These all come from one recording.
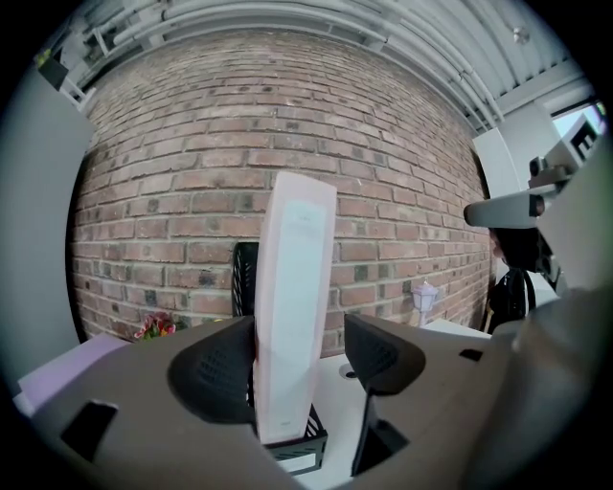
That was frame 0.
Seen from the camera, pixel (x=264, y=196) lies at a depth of 323mm.
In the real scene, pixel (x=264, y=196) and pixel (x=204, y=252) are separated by 190mm, point to point.
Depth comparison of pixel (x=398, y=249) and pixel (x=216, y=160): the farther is pixel (x=398, y=249).
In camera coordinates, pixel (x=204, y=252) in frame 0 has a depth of 289mm.
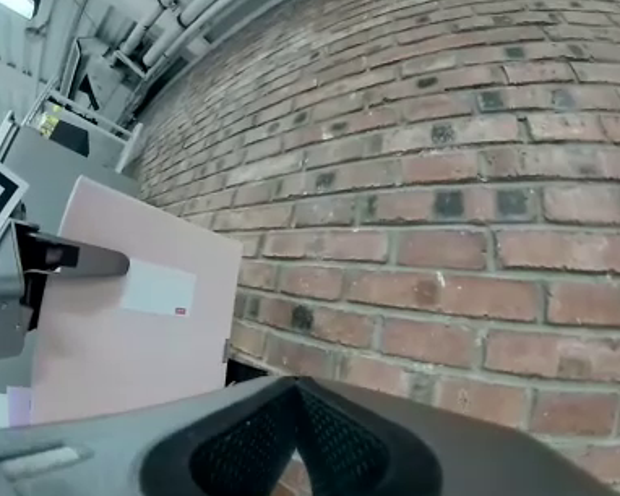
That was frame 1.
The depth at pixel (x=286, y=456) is 92mm.
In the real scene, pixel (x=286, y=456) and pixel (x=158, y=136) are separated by 1527mm, point to point.
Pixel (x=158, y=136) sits 1158mm from the camera.
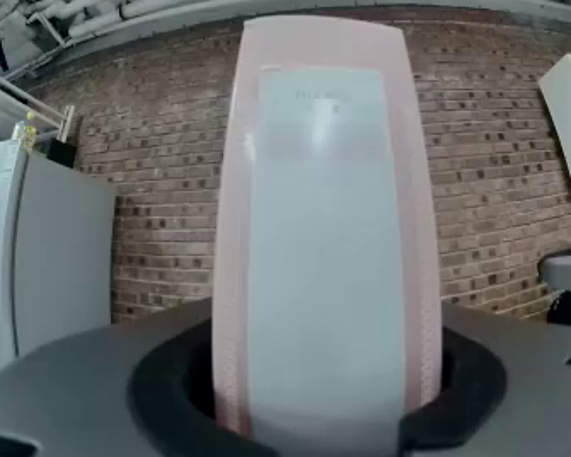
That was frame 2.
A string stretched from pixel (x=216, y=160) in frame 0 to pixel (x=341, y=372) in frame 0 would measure 608mm.
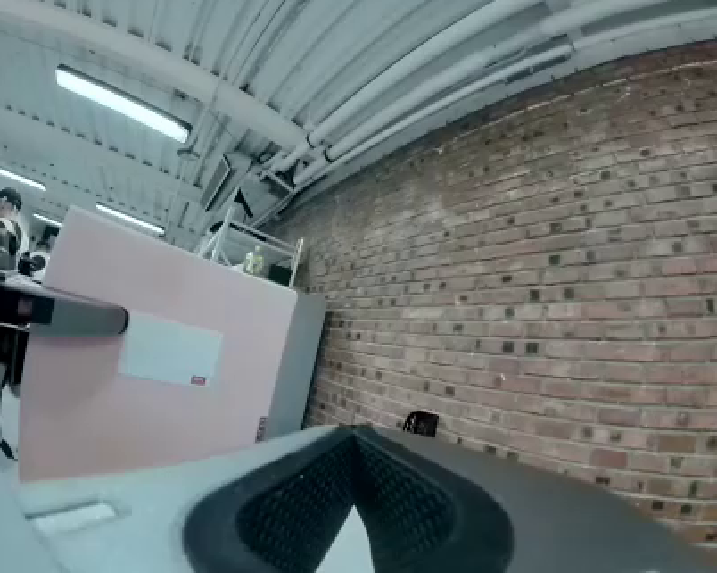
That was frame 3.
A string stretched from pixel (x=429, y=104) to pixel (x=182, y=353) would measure 1596mm.
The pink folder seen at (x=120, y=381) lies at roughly 180mm from the camera.
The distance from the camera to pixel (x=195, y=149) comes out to 2498mm.
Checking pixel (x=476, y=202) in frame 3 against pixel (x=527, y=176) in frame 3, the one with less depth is pixel (x=527, y=176) in frame 3.
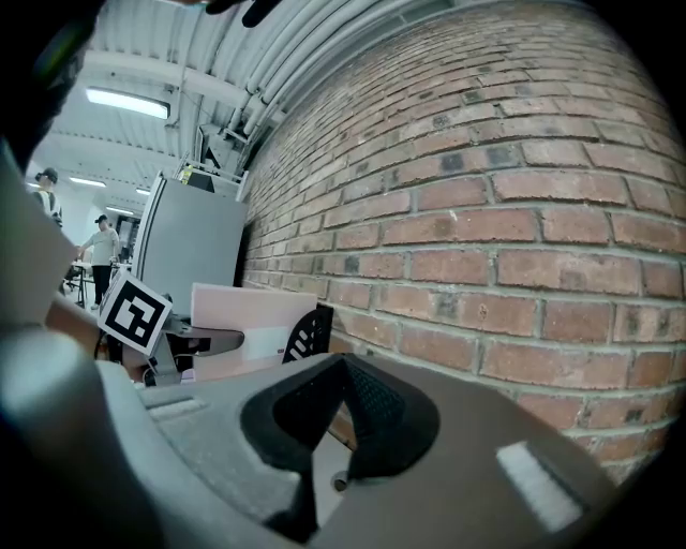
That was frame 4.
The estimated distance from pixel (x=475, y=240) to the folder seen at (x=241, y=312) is 356mm.
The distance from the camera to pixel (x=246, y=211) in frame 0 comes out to 313mm.
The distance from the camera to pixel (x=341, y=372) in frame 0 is 275mm.
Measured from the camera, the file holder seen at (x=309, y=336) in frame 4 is 300mm away.
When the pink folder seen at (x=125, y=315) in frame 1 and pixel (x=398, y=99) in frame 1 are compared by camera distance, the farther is pixel (x=398, y=99) in frame 1.
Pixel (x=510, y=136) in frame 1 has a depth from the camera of 277mm.
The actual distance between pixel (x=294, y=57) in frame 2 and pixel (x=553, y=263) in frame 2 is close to 267mm.
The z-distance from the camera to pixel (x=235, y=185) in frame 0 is 309mm.
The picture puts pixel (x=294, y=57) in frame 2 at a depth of 68mm.
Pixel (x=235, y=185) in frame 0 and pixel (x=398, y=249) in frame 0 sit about 489mm from each other.
